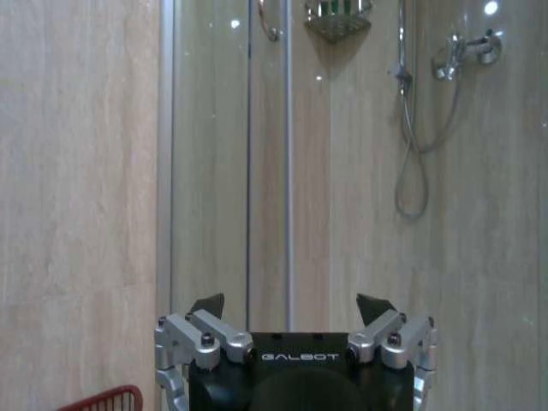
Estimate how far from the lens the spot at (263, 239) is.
1.089 metres
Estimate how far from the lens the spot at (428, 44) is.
1.077 metres
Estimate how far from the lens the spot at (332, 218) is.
1.369 metres
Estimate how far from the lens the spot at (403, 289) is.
1.122 metres
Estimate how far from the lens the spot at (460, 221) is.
0.991 metres
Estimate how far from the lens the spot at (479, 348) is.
0.943 metres
